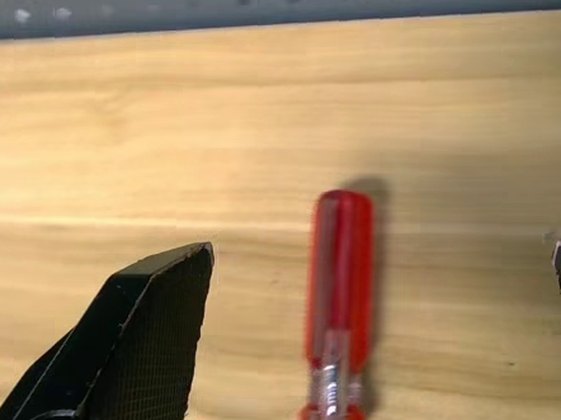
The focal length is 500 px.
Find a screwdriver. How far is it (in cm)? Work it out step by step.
Position in the image: (340, 292)
Endpoints: (305, 352), (367, 355)
Size in pixels = √((367 − 305)² + (355 − 352)²) = 62 px
Real size ≈ 2.2 cm
Distance from the camera = focal length × real size ÷ size in pixels = 500 × 2.2 ÷ 62 = 17.7 cm
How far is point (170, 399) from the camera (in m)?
0.08
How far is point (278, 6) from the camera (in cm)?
24.5
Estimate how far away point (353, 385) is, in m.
0.17
